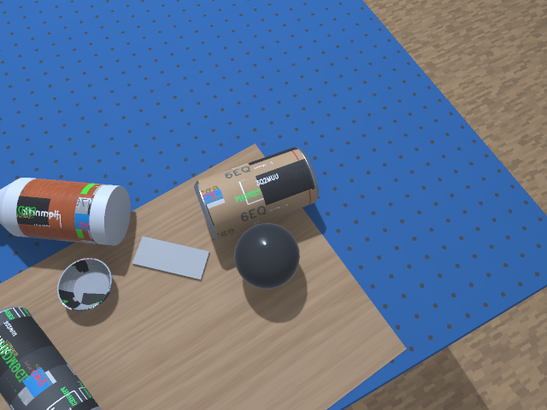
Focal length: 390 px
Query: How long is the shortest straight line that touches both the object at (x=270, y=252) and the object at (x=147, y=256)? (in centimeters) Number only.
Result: 4
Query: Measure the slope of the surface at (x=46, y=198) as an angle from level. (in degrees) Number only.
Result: 0
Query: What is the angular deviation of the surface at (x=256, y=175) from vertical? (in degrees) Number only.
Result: 85
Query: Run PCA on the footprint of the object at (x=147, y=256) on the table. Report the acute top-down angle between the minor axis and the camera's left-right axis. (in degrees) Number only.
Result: 77
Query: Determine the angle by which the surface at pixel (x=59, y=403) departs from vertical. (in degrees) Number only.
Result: 62
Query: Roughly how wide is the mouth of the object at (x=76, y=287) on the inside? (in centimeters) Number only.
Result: 5
